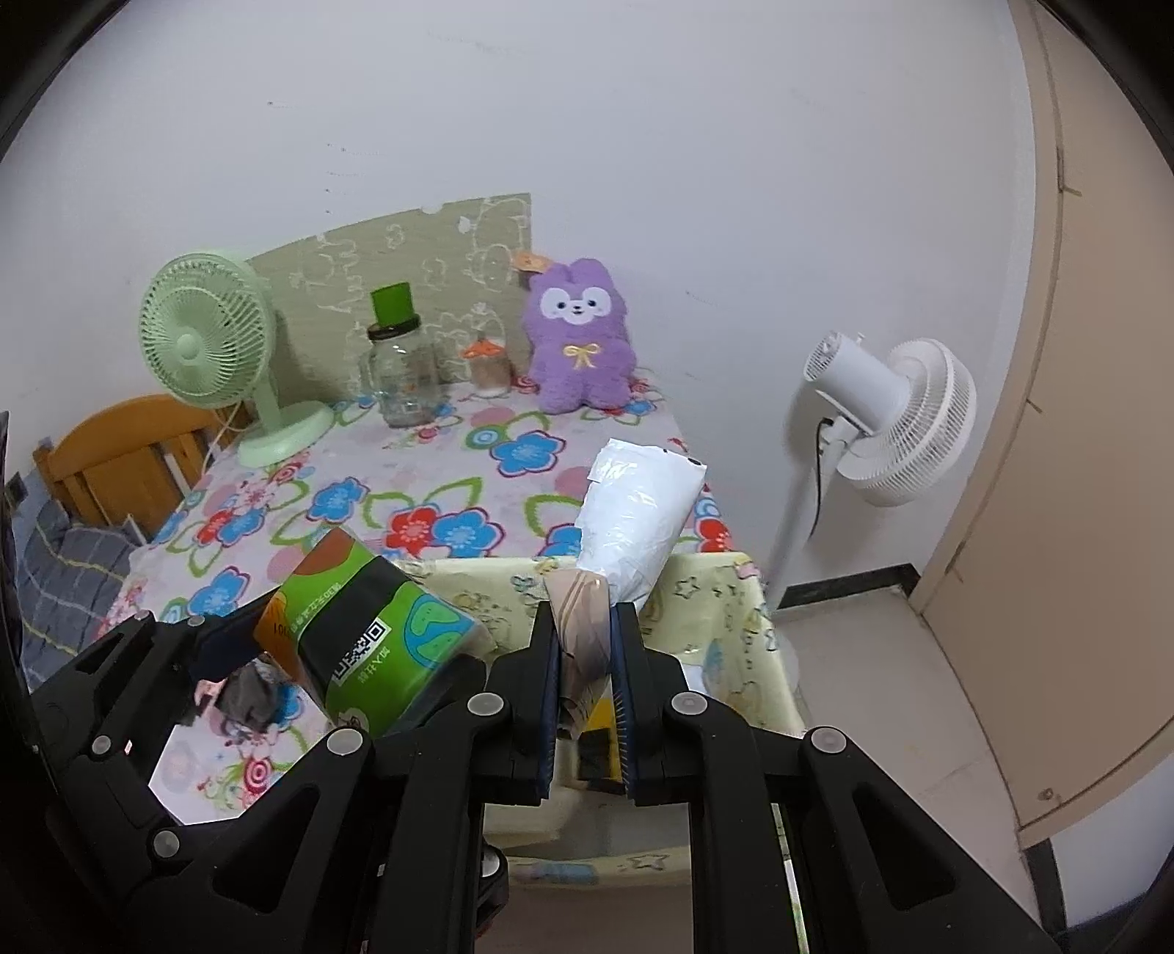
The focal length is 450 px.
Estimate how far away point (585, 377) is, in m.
0.540
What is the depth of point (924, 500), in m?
0.932
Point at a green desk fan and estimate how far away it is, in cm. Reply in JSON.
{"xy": [230, 332], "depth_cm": 37.7}
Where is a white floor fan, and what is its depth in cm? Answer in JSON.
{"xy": [902, 425], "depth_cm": 52.2}
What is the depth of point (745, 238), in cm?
56.7
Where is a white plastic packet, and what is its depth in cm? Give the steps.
Location: (642, 494)
Opposite edges: (585, 499), (675, 542)
Span in the image = sqrt((675 - 585)**2 + (542 - 499)**2) = 100 px
Physical span ~ 3.0 cm
Depth = focal length * physical span / span in the image = 450 * 3.0 / 100 = 13.5 cm
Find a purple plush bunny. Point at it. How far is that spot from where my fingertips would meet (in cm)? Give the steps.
Where the fingertips would meet: pixel (587, 628), depth ~ 12.9 cm
Purple plush bunny: pixel (585, 359), depth ~ 53.5 cm
Ahead = object depth - fingertip depth = 53.5 - 12.9 = 40.6 cm
Right of the fingertips ~ 0.1 cm
Down from the fingertips ~ -21.3 cm
Total distance = sqrt(ahead**2 + right**2 + down**2) = sqrt(40.6**2 + 0.1**2 + (-21.3)**2) = 45.8 cm
